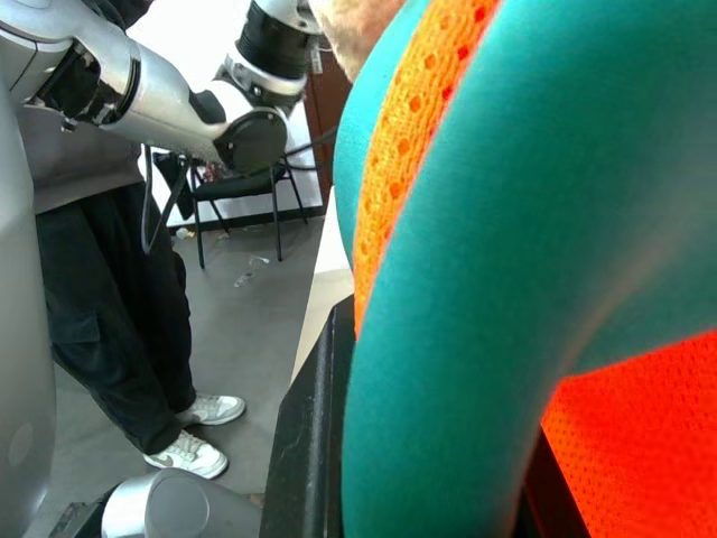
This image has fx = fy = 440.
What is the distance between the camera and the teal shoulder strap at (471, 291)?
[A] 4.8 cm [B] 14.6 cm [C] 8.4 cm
A
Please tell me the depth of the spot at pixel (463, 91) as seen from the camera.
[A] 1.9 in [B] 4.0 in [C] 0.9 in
A
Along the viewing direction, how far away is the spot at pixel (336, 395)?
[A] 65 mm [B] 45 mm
A
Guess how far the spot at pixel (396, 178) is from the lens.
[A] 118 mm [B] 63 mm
B
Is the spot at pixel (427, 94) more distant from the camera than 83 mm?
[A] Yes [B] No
B
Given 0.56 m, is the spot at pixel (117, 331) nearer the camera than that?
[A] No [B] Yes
A
